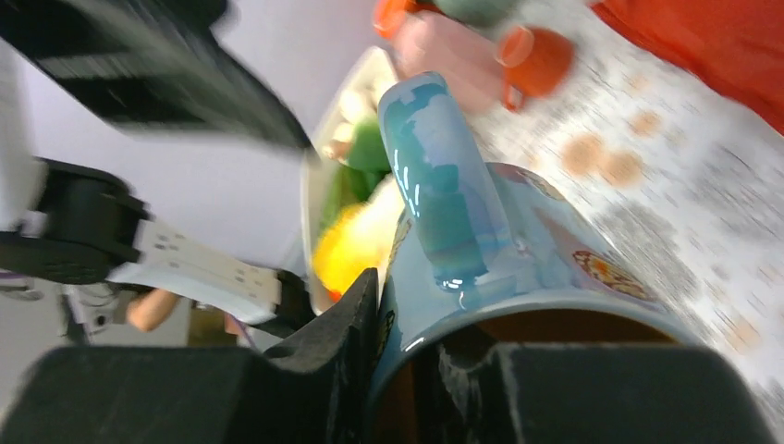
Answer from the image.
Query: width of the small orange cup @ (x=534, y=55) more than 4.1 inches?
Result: no
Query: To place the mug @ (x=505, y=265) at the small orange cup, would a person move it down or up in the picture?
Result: up
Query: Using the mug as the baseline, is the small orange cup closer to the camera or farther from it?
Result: farther
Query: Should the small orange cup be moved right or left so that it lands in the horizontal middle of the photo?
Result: left
